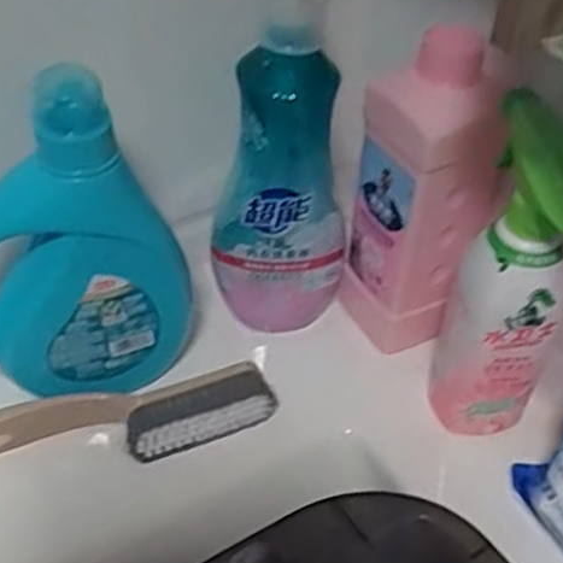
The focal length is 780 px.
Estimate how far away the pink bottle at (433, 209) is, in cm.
55.7
